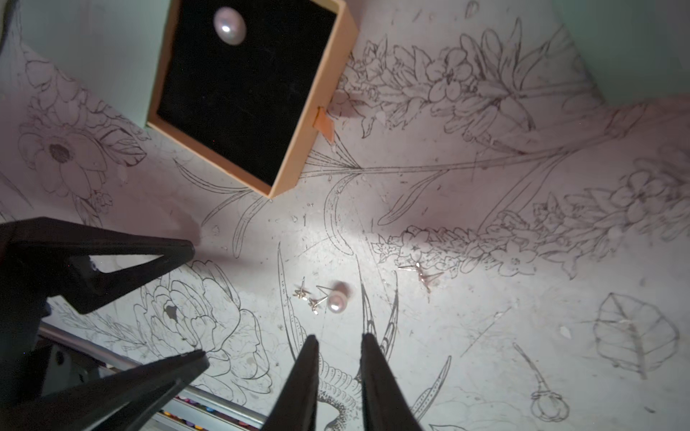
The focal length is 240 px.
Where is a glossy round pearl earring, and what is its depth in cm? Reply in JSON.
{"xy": [228, 21], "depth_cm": 11.3}
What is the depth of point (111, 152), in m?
0.187
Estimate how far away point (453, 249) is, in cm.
13.8
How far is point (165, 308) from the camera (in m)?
0.213
